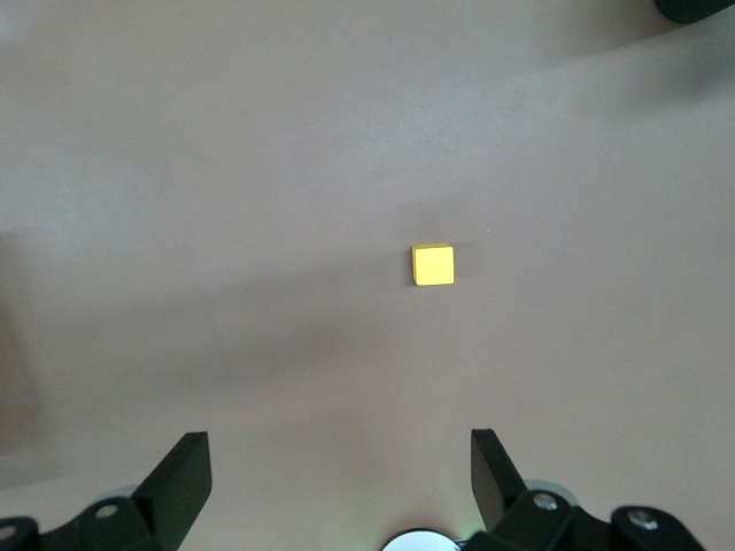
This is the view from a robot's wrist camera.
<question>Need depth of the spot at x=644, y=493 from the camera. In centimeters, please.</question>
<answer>Around 69.9 centimeters.</answer>
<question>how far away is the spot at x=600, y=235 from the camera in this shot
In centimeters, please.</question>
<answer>Approximately 62.2 centimeters.</answer>
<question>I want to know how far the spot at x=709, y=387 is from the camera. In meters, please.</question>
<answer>Roughly 0.663 meters.</answer>
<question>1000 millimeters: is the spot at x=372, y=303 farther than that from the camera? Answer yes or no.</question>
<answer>no</answer>
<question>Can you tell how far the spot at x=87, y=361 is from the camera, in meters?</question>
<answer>That's 0.671 meters.</answer>
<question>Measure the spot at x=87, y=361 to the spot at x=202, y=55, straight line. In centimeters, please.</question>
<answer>Best guess: 47.8 centimeters.</answer>
